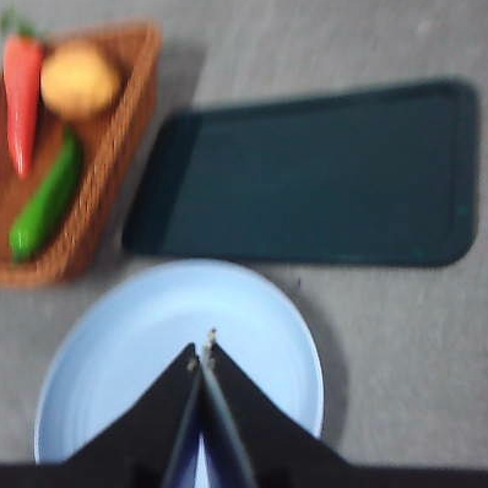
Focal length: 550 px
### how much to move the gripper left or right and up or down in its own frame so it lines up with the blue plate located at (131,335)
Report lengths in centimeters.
left 5.3 cm, down 13.9 cm

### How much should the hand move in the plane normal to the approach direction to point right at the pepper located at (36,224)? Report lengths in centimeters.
left 14.0 cm, down 7.7 cm

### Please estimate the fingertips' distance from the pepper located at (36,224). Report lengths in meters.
0.369 m

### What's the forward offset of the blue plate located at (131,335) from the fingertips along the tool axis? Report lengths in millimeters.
252 mm

